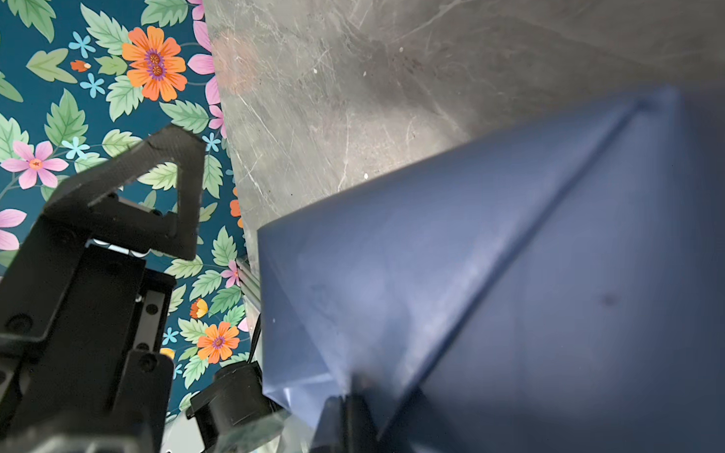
**Question:** Camera distance of the surface at (325, 369)?
**Answer:** Roughly 3.8 inches

**Question:** camera distance: the surface at (204, 292) less than the surface at (55, 251)?
**Answer:** No

**Question:** Does the surface at (709, 86) lie farther from the camera than the surface at (149, 69)?
**Answer:** No

**Question:** So how far away from us is the surface at (614, 79) in this picture?
**Answer:** Roughly 5.5 inches

**Question:** How much distance separates the camera from the surface at (142, 133)?
**Answer:** Roughly 21.2 inches

**Question:** How far from the surface at (709, 86) is the surface at (149, 69)?
**Answer:** Roughly 25.7 inches

